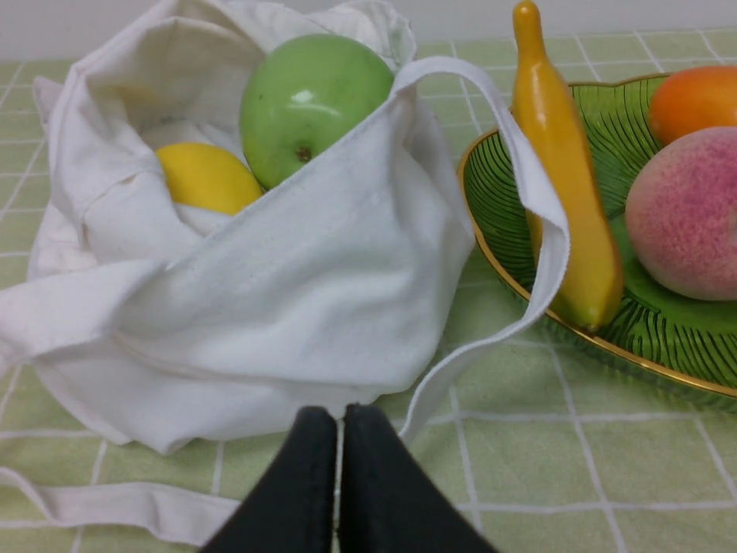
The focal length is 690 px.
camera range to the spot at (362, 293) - 22.7cm
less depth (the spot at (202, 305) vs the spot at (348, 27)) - the spot at (202, 305)
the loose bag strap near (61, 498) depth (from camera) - 24.9cm
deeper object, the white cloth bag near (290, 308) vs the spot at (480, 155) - the spot at (480, 155)
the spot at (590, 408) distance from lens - 28.7cm
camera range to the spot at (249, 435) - 25.7cm
